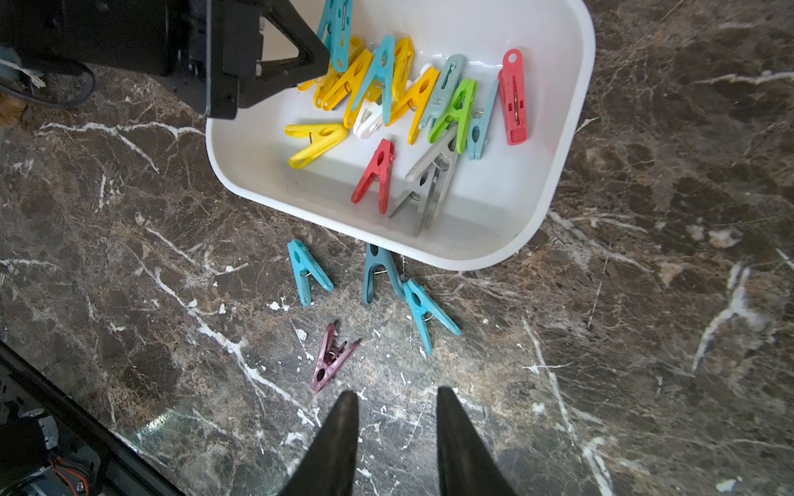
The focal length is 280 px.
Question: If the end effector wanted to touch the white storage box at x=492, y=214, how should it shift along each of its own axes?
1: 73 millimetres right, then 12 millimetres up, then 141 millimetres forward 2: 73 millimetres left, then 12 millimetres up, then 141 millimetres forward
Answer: 1

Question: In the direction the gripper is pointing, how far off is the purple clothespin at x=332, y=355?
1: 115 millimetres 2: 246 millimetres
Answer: 1

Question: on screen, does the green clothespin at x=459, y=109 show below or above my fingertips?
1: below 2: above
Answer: 2

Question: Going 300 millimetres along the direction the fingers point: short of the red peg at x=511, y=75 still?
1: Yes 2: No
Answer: 2

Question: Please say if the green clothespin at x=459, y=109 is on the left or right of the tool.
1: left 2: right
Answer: 2

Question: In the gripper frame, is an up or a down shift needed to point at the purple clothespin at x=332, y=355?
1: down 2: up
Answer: 1

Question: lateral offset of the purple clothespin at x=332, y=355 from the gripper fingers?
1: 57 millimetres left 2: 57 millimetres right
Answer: 1

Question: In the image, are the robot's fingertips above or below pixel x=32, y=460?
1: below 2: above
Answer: 2

